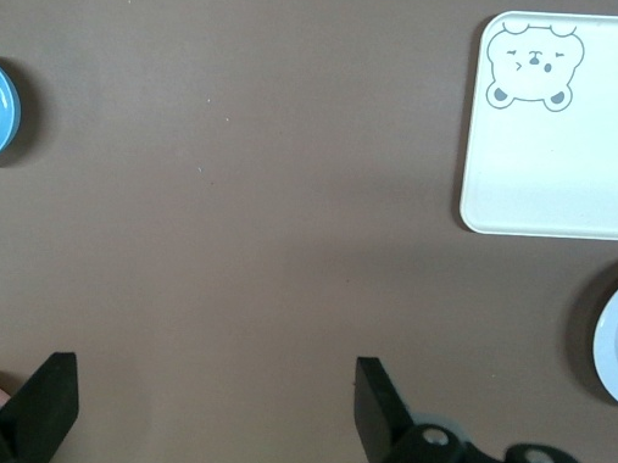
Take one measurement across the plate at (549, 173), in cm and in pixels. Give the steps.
Real span ≈ 26.9 cm
Edge pixels: (546, 235), (557, 13)
Apparent span = √((557 − 546)² + (235 − 13)²) = 222 px
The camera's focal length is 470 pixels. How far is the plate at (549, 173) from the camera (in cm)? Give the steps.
Distance = focal length × real span / apparent span = 470 × 26.9 / 222 = 57.0 cm
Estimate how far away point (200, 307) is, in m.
0.622
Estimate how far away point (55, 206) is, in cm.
60.2
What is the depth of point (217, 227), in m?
0.604
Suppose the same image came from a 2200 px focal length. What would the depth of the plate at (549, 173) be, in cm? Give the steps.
Distance = focal length × real span / apparent span = 2200 × 26.9 / 222 = 266.6 cm
